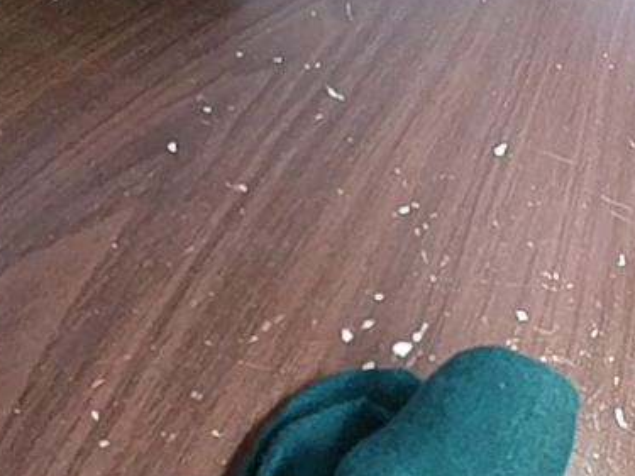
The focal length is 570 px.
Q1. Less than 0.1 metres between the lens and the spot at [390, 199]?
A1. Nope.

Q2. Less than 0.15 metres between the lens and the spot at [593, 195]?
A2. Nope.

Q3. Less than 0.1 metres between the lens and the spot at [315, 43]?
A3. Nope.

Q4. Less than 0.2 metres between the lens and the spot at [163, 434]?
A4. Yep.

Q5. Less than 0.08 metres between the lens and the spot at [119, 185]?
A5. Nope.

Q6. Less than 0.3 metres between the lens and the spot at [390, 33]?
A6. Yep.

